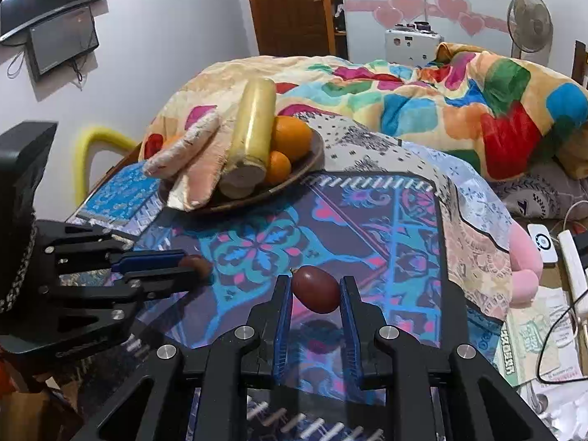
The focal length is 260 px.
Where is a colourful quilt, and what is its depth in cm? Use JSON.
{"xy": [498, 113], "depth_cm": 41.0}
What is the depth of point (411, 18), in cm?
131.5
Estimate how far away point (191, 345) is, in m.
0.135
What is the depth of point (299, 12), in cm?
189.1
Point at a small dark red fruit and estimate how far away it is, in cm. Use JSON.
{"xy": [314, 287], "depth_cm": 11.2}
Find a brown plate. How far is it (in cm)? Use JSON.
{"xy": [220, 203], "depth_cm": 22.0}
